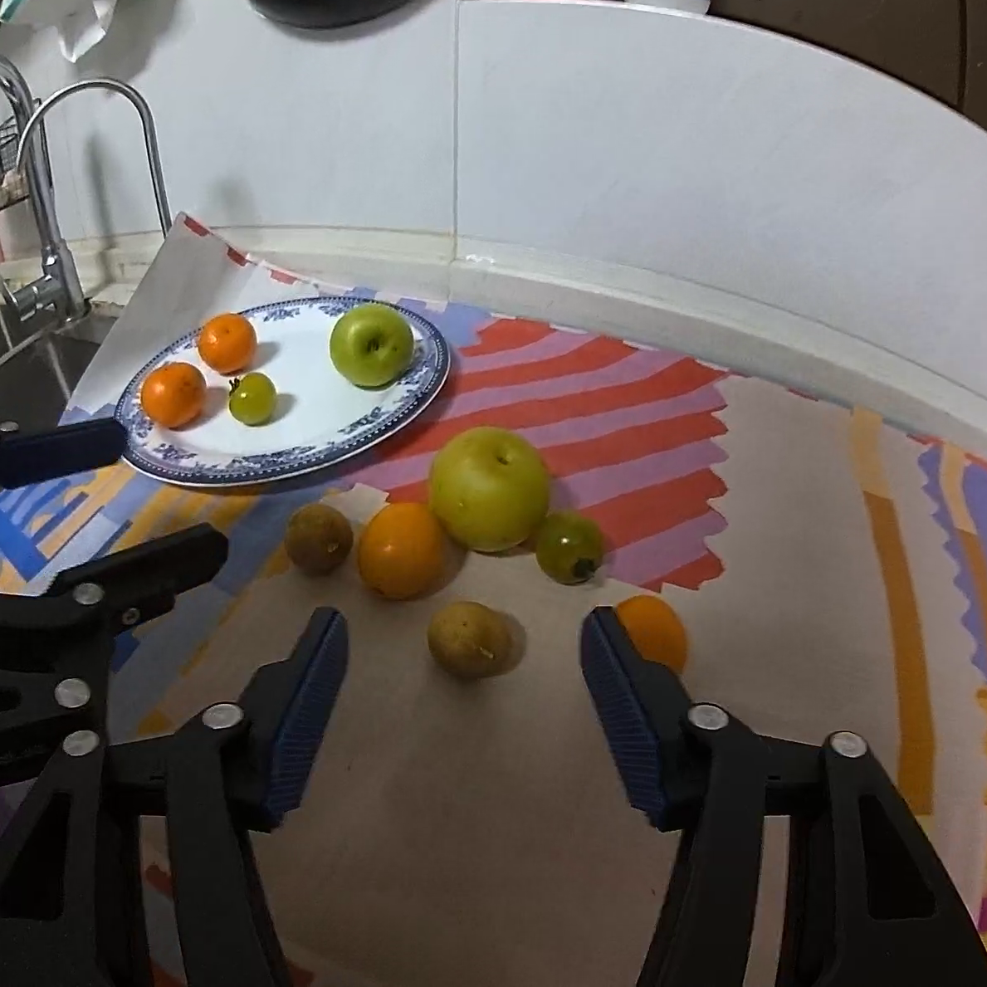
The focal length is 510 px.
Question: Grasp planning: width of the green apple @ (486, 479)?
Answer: Around 1.8 in, I'd say.

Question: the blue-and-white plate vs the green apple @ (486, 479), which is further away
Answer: The blue-and-white plate lies farther out.

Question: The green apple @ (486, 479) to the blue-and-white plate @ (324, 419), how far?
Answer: Just about 5.2 in.

